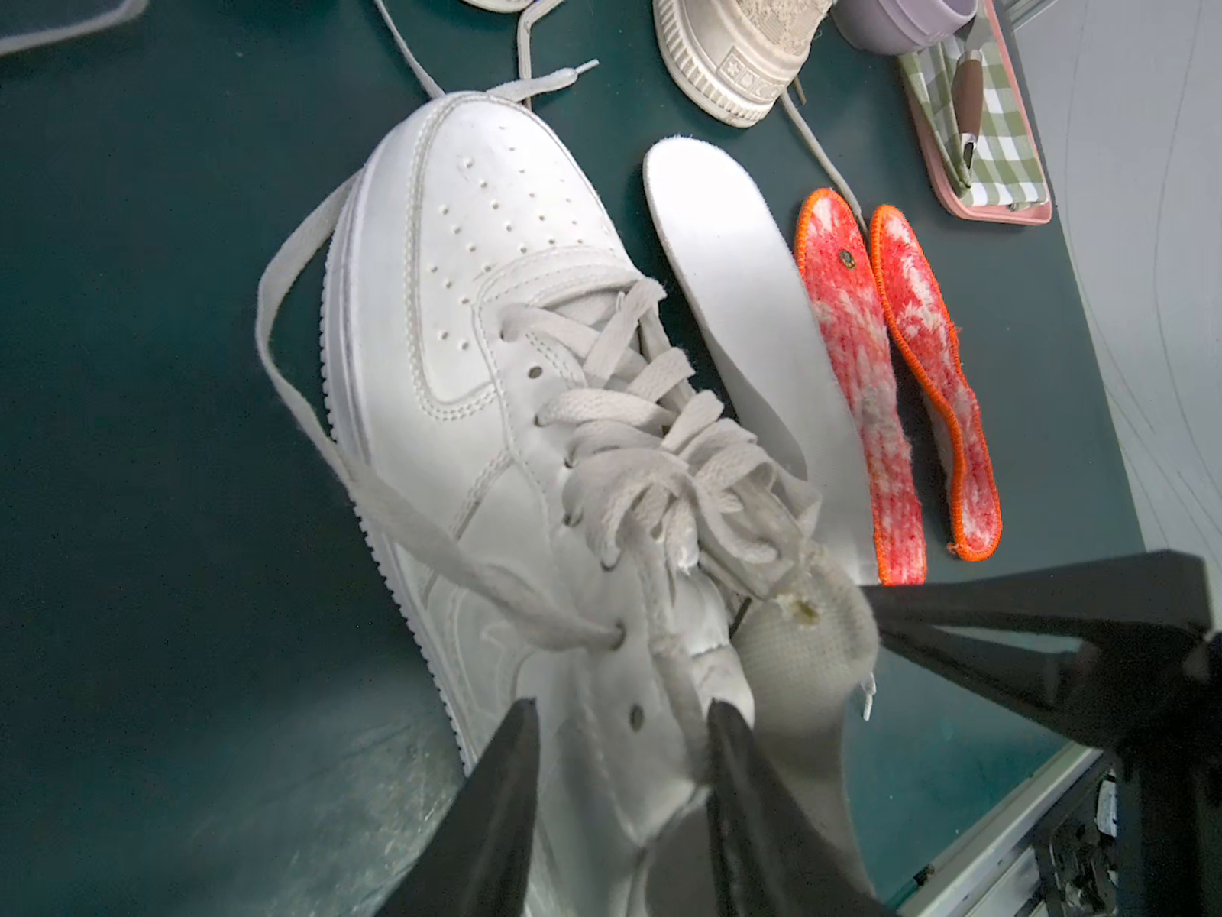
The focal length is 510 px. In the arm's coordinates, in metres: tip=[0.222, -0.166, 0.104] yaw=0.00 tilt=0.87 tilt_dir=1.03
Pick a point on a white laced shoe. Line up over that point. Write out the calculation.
White laced shoe: pixel (558, 488)
Spot straight below the gripper: (627, 737)
Error right in the image ~ -0.003 m
Error up in the image ~ 0.048 m
Image right, in the arm's axes = (cos(yaw), sin(yaw)) = (cos(0.00), sin(0.00)) = (1.000, 0.000)
Image up, in the arm's axes = (-sin(yaw), cos(yaw)) = (0.000, 1.000)
Move = error right * image right + error up * image up = -0.003 * (1.000, 0.000) + 0.048 * (0.000, 1.000) = (-0.003, 0.048) m
New position = tip + move = (0.222, -0.166) + (-0.003, 0.048) = (0.219, -0.118) m
Distance to move = sqrt((-0.003)**2 + 0.048**2) = 0.048 m
Lined up before moving (within 0.02 m)? 0.048 >= 0.02, so no
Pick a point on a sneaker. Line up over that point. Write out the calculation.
Sneaker: pixel (736, 46)
Spot straight below the gripper: (627, 737)
Error right in the image ~ 0.091 m
Error up in the image ~ 0.257 m
Image right, in the arm's axes = (cos(yaw), sin(yaw)) = (cos(0.00), sin(0.00)) = (1.000, 0.000)
Image up, in the arm's axes = (-sin(yaw), cos(yaw)) = (0.000, 1.000)
Move = error right * image right + error up * image up = 0.091 * (1.000, 0.000) + 0.257 * (0.000, 1.000) = (0.091, 0.257) m
New position = tip + move = (0.222, -0.166) + (0.091, 0.257) = (0.313, 0.091) m
Distance to move = sqrt(0.091**2 + 0.257**2) = 0.273 m
Lined up before moving (within 0.02 m)? 0.273 >= 0.02, so no
